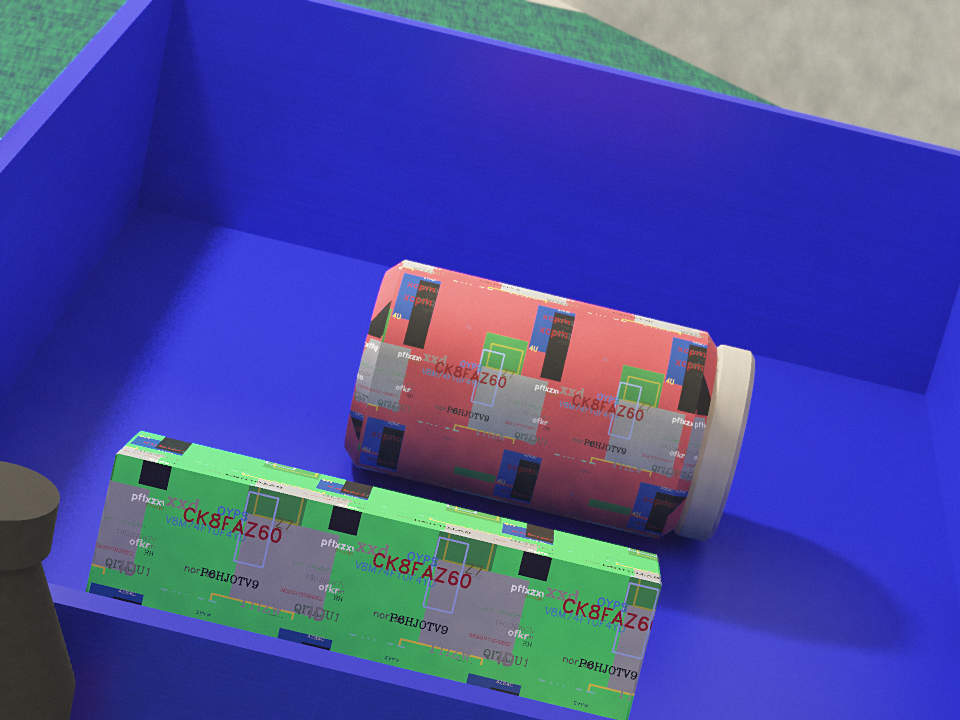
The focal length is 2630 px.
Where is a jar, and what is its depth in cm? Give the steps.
Location: (549, 403)
Edge pixels: (362, 358), (739, 449)
Span in pixels = √((739 − 362)² + (449 − 358)²) = 388 px
True span ≈ 14.6 cm
Distance = focal length × true span ÷ span in pixels = 2630 × 14.6 ÷ 388 = 99.0 cm
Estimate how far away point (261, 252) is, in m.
1.223
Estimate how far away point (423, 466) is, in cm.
100.3
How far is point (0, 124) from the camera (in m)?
4.041
